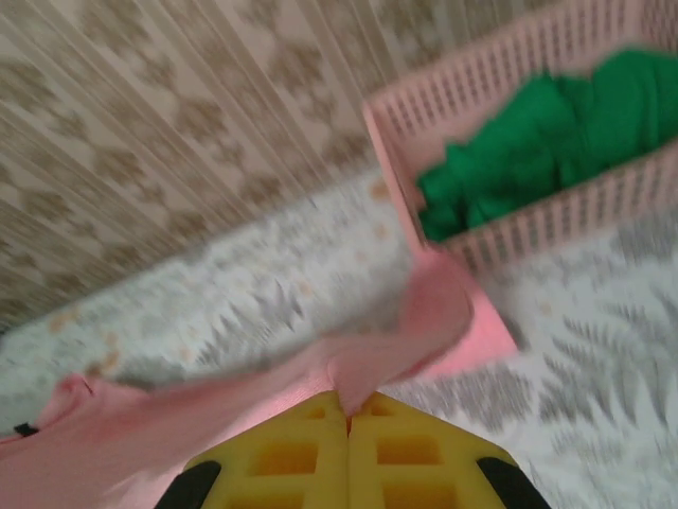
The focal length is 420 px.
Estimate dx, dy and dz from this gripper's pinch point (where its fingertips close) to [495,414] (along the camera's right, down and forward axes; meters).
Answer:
(0.126, 0.098, 0.249)

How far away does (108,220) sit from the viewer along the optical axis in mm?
635

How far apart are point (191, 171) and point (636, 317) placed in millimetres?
542

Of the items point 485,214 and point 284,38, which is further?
point 284,38

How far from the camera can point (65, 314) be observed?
0.72m

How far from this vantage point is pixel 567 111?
350 millimetres

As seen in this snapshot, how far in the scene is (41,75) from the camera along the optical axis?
458mm

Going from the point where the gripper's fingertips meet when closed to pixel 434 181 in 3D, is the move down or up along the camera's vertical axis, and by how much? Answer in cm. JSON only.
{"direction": "up", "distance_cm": 10.7}

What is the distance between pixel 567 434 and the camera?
1.027 feet

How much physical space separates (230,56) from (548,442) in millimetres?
490

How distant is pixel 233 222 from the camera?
0.67m

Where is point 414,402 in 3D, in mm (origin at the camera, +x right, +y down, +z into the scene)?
(66, 135, 377)

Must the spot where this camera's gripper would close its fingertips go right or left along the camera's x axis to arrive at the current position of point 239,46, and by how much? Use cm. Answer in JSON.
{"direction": "left", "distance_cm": 11.5}

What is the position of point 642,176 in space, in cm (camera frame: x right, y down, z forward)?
(24.1, -6.2, 32.8)

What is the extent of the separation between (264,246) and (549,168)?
0.37 m

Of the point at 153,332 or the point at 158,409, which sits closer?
the point at 158,409

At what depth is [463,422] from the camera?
1.150ft

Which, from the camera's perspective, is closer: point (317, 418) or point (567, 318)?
point (317, 418)

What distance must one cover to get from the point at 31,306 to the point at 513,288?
0.85 m

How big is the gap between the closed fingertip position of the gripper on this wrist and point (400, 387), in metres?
0.31

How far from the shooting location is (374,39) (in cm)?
46.9

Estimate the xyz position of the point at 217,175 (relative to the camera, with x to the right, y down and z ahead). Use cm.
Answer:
(-17.8, -11.3, 59.2)

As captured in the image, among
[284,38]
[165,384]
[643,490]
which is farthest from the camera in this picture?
[165,384]

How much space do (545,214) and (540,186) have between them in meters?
0.06

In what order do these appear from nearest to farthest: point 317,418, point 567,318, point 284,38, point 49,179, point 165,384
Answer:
point 317,418 → point 567,318 → point 284,38 → point 165,384 → point 49,179

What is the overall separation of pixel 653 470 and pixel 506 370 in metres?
0.11

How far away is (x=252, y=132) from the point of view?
0.54 meters
